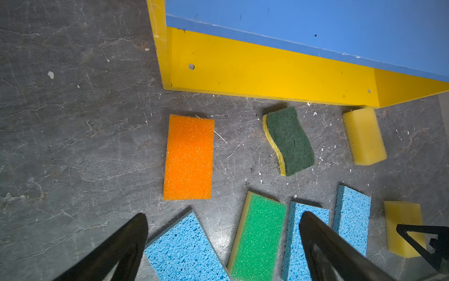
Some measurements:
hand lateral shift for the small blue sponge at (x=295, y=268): 4.6 inches right
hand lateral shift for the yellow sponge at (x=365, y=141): 11.8 inches right
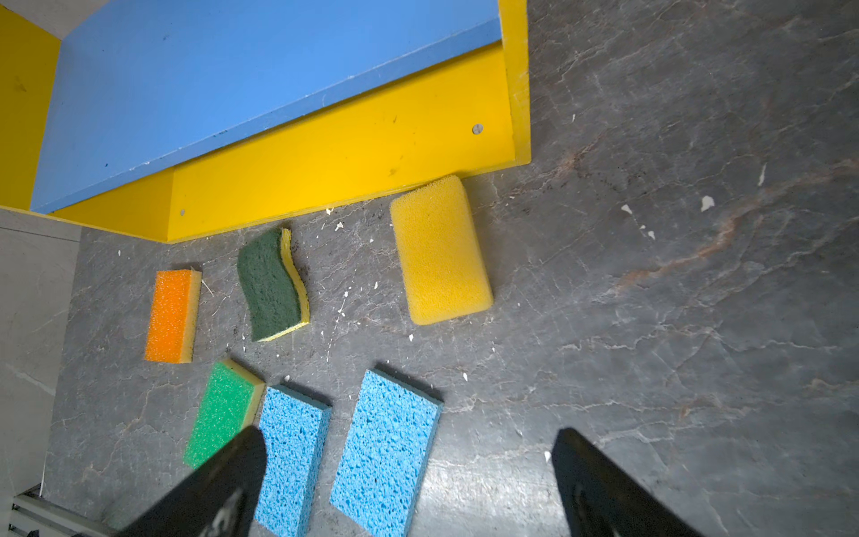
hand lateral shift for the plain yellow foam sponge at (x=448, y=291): 1.1 inches right
